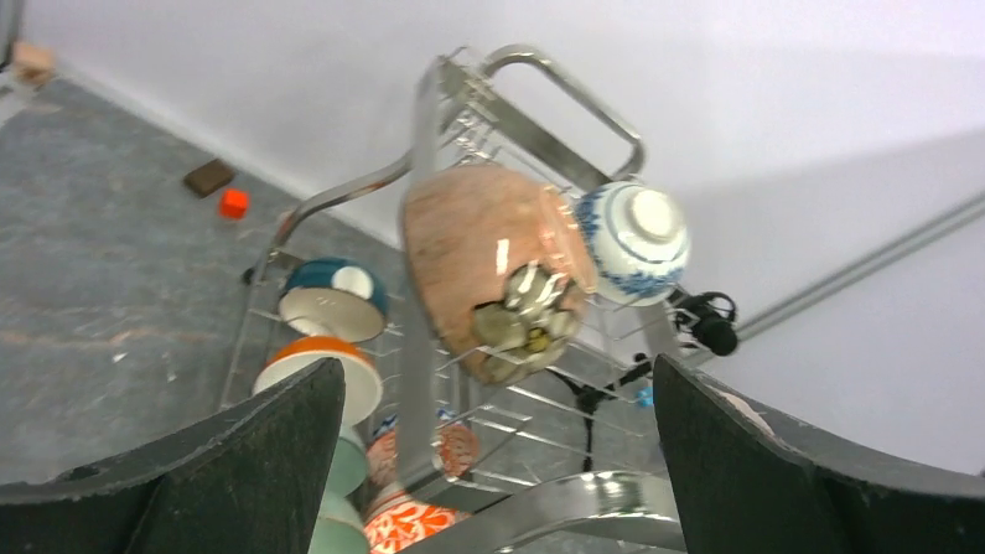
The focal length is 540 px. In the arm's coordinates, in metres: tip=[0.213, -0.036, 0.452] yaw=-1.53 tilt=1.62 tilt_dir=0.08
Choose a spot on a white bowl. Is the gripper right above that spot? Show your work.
White bowl: at (631, 217)
Where the gripper would land: below the image
Error right in the image ~ 0.178 m
Error up in the image ~ 0.252 m
Image right, in the arm's axes = (cos(yaw), sin(yaw)) = (cos(-1.53), sin(-1.53)) = (0.041, -0.999)
Image up, in the arm's axes = (-sin(yaw), cos(yaw)) = (0.999, 0.041)
Move = error right * image right + error up * image up = 0.178 * (0.041, -0.999) + 0.252 * (0.999, 0.041) = (0.259, -0.167) m
New position = tip + move = (0.213, -0.036) + (0.259, -0.167) = (0.472, -0.203) m
Distance to move = sqrt(0.259**2 + (-0.167)**2) = 0.308 m
Lined up (within 0.02 m)? 0.308 >= 0.02, so no
